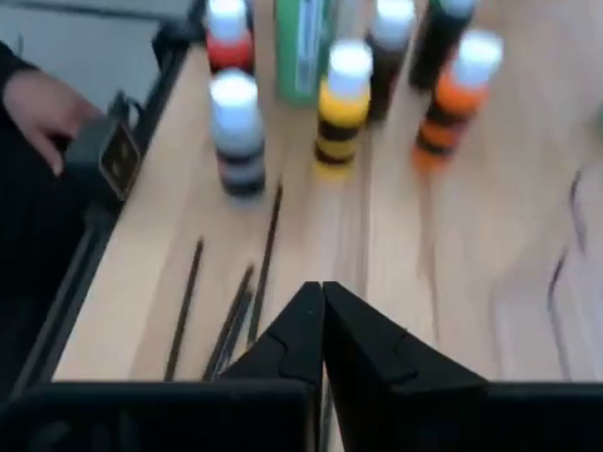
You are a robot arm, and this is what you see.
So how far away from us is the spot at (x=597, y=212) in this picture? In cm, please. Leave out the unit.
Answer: 32.3
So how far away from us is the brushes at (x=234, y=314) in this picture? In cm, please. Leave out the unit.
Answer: 26.0
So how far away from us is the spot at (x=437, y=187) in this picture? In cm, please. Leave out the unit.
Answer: 32.6
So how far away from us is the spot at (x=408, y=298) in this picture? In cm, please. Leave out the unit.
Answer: 27.5
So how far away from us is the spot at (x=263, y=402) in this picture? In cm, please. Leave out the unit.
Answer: 3.5
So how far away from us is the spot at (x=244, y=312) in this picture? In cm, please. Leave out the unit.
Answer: 26.1
